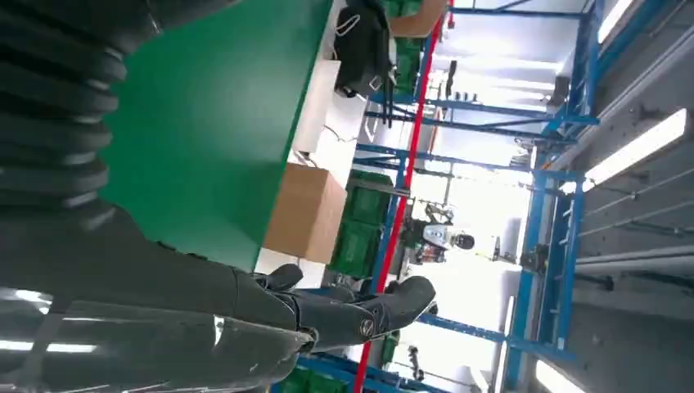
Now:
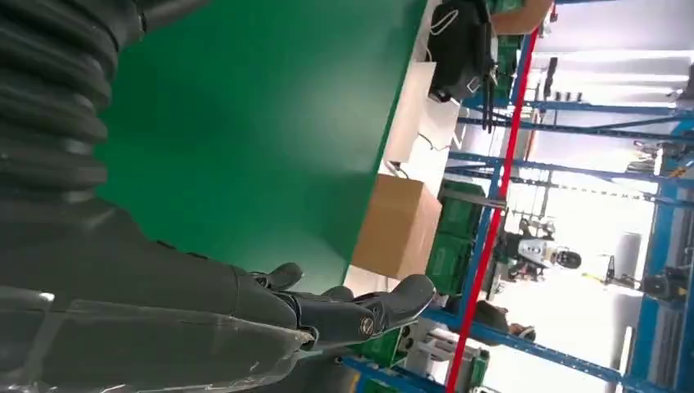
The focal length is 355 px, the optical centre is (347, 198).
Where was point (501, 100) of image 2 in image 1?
[407, 97]
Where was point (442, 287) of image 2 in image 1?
[355, 272]
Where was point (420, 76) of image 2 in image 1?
[326, 73]
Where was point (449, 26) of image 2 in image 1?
[352, 29]
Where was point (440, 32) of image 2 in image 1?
[345, 33]
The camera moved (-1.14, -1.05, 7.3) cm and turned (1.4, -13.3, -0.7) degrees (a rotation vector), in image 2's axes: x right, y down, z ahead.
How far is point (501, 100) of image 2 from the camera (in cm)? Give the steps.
Match in image 1: (407, 97)
Lens distortion: small
Without the rotation = (407, 97) rotated by (-1.4, 13.3, 0.7) degrees = (497, 101)
Shift in x = 497 − 501 = -4 px, too small to triangulate
Depth by eye ≈ 270.3 cm
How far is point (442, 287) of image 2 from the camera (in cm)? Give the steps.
Match in image 1: (355, 272)
Lens distortion: small
Without the rotation = (355, 272) rotated by (-1.4, 13.3, 0.7) degrees = (439, 284)
Shift in x = 439 − 442 = -3 px, too small to triangulate
Depth by eye ≈ 241.1 cm
